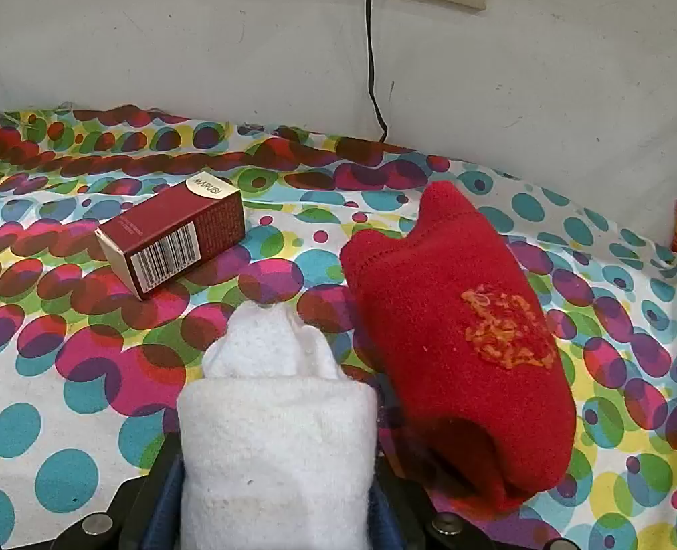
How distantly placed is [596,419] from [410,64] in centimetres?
21.9

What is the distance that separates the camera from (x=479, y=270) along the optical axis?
0.111 metres

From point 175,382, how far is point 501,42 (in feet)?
0.847

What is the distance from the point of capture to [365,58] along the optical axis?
23.9 cm

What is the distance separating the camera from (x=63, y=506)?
0.305 ft

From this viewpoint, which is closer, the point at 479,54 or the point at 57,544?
the point at 57,544

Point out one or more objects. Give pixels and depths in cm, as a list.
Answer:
- dark red carton (172, 239): 15.9 cm
- rolled red sock (465, 342): 9.4 cm

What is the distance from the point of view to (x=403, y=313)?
0.111 metres

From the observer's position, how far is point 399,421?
0.132 m

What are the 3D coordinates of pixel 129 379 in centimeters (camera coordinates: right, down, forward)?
(-7.6, 3.7, 13.3)

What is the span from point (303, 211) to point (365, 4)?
5.54 inches

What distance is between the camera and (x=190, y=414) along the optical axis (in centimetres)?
8.5

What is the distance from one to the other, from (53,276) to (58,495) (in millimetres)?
117

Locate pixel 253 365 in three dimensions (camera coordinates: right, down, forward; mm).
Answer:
(-20, 22, 95)

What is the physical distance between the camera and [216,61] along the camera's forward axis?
0.830 feet

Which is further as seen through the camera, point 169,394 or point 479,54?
point 479,54

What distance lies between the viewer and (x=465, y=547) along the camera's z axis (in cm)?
6.5

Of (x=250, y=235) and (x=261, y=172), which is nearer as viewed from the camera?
(x=250, y=235)
